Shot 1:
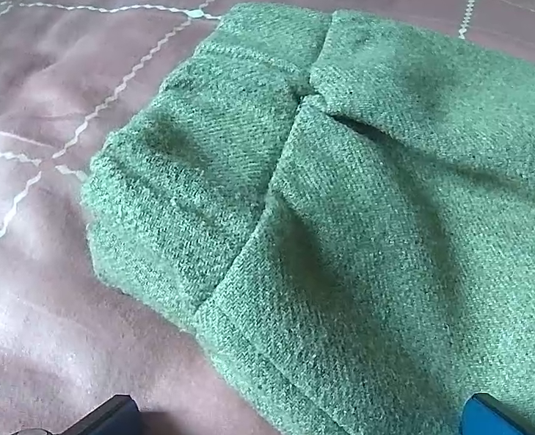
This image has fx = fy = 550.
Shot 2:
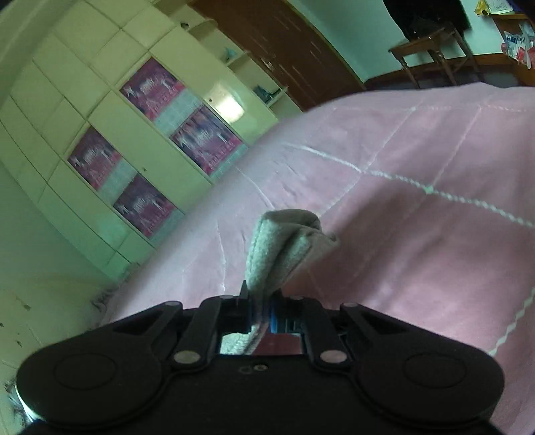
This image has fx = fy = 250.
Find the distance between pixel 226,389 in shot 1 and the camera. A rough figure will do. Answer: approximately 6 in
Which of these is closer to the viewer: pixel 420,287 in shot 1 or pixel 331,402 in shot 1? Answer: pixel 331,402 in shot 1
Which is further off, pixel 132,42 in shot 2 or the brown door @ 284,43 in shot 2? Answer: the brown door @ 284,43 in shot 2
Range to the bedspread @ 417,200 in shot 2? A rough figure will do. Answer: approximately 8 in
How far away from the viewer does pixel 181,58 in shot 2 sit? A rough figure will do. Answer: approximately 62 in
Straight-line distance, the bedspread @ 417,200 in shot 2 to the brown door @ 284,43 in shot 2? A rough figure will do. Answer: approximately 104 in
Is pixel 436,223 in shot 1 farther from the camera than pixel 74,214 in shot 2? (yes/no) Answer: no
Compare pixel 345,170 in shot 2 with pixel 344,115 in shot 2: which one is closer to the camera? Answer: pixel 345,170 in shot 2
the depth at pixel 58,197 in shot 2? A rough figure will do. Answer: approximately 67 in
